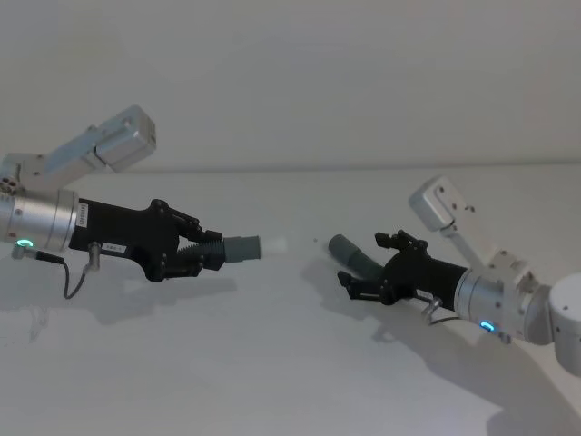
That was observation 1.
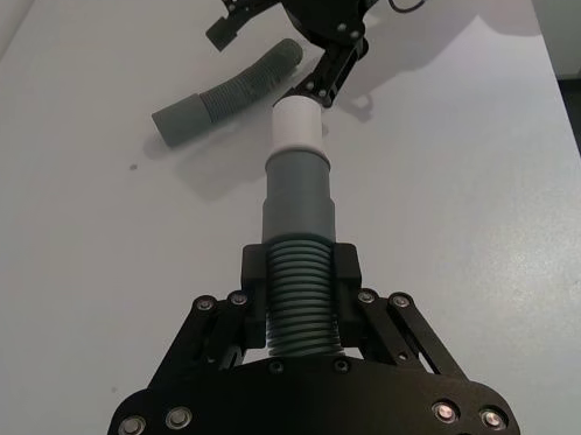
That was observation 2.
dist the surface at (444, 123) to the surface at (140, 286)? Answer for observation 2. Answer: 23.7cm
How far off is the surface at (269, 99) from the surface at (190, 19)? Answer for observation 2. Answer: 13.0cm
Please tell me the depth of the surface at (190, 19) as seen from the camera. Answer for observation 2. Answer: 41.5cm
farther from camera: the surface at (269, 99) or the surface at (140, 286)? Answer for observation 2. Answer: the surface at (269, 99)
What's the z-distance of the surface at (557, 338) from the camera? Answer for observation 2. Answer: 25.4cm
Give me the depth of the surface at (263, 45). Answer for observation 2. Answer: 39.3cm
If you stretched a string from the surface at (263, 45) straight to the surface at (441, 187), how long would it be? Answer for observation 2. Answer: 19.9cm
